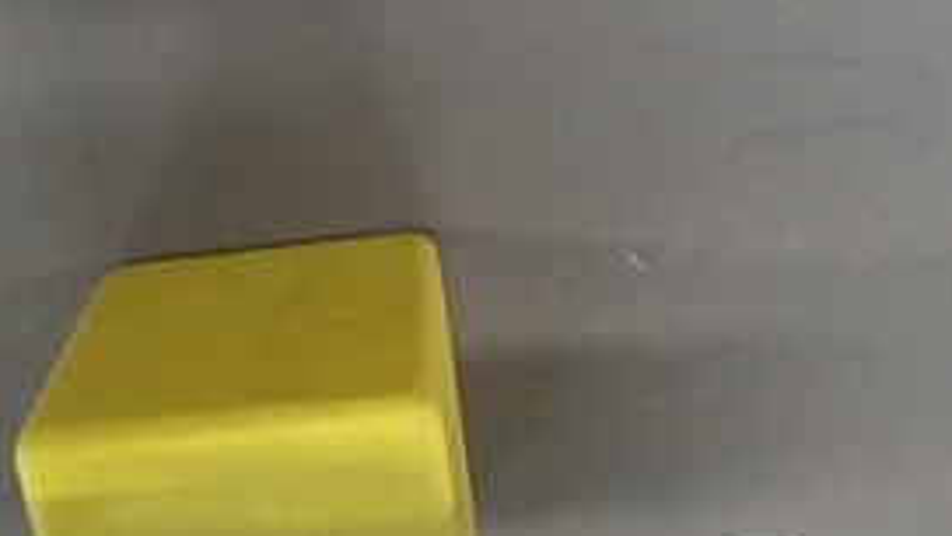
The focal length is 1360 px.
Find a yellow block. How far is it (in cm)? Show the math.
Position in the image: (260, 502)
Endpoints: (35, 535), (469, 482)
Size in the image = √((469 - 35)² + (535 - 482)²) = 437 px
Real size ≈ 5.0 cm
Depth = focal length × real size / size in the image = 1360 × 5.0 / 437 = 15.6 cm
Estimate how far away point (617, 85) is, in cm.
18.8
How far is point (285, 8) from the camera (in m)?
0.185
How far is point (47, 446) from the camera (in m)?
0.153
